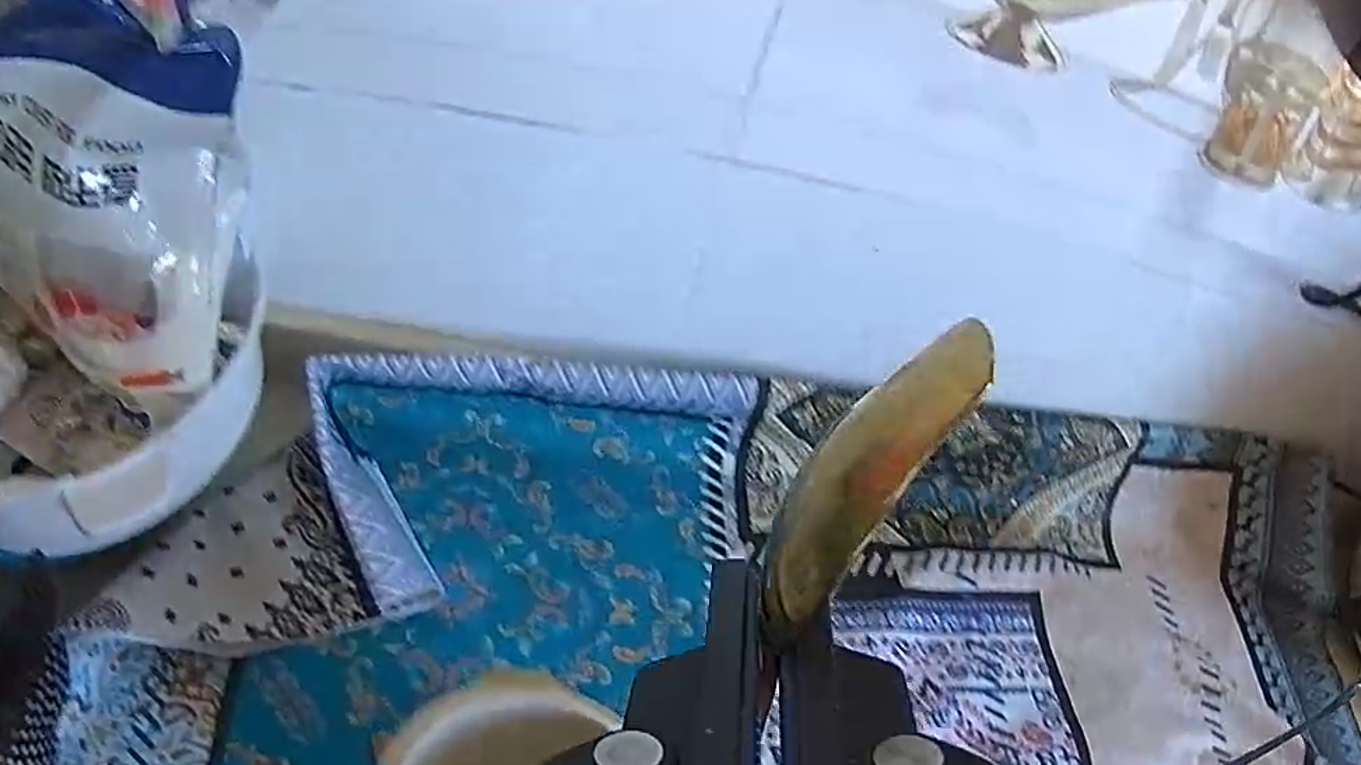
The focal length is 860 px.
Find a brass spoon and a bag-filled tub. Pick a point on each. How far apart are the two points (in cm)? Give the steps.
Brass spoon: pixel (886, 470), depth ≈ 10.1 cm
Bag-filled tub: pixel (116, 421), depth ≈ 27.8 cm
Gap in the image plane ≈ 28.4 cm
Depth gap = 27.8 - 10.1 = 17.7 cm
Distance = sqrt(gap in the image plane^2 + depth gap^2) = sqrt(28.4^2 + 17.7^2) = 33.5 cm
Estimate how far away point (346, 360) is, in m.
0.38
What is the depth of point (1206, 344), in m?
0.46
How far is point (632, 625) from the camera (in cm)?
37.9
